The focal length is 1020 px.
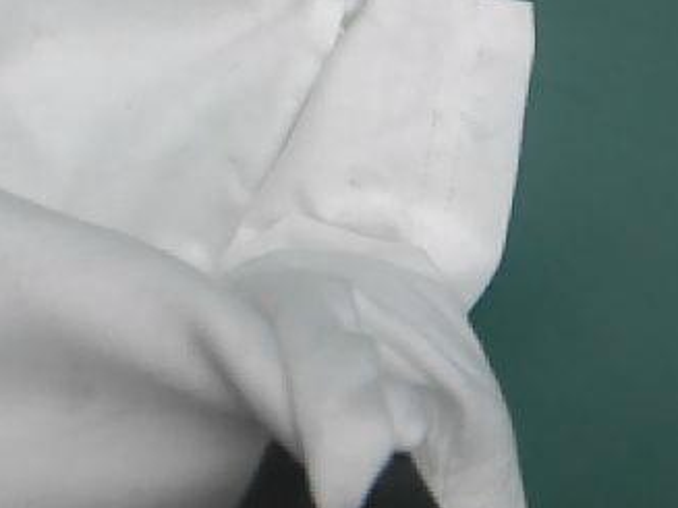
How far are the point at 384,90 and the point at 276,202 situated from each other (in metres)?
0.035

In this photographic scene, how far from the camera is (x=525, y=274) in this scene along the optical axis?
0.811 feet

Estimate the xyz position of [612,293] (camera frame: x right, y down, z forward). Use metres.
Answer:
(0.066, 0.009, 0.247)

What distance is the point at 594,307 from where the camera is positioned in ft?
0.812

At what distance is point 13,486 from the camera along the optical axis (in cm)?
16.3

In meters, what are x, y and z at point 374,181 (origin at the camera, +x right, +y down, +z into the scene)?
(0.008, -0.016, 0.220)

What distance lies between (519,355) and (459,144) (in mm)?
57

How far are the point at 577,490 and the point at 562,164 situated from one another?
80 mm

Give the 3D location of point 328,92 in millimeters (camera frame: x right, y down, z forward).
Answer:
(-2, -35, 221)

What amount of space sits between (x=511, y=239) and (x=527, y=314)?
19 millimetres

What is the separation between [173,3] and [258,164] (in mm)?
40

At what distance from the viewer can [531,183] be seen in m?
0.245

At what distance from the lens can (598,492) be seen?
9.95 inches

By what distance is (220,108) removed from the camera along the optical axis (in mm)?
222

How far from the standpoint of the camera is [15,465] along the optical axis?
0.163m

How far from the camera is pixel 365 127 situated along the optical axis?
0.221 metres

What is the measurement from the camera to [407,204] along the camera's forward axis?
0.221 meters

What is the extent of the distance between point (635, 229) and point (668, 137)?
2.3 centimetres
